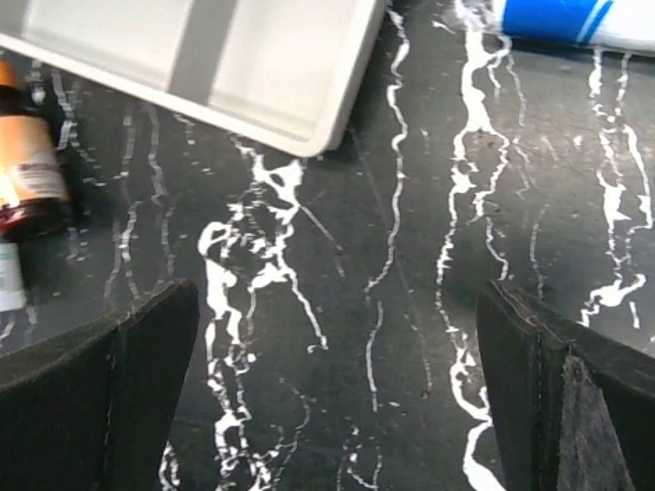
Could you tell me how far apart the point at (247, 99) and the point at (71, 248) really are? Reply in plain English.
The estimated distance from the point at (71, 248) to the point at (247, 99) is 14.5 cm.
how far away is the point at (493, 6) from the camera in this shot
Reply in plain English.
The depth at the point at (493, 6) is 21.4 cm.
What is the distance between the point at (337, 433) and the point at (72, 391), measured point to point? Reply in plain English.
distance from the point at (337, 433) to the point at (72, 391) is roughly 20.8 cm
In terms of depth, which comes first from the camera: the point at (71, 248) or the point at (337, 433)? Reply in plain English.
Of the point at (71, 248) and the point at (337, 433), the shallower in depth is the point at (337, 433).
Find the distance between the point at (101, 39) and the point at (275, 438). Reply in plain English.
A straight line from the point at (101, 39) to the point at (275, 438) would be 24.2 cm long.
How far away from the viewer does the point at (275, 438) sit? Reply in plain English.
The point at (275, 438) has a depth from the camera of 29.1 cm.
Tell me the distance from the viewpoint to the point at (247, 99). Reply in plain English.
The photo places the point at (247, 99) at a depth of 28.2 cm.
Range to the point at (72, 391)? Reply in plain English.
Along the camera's viewing axis, the point at (72, 391) is 8.7 cm out.
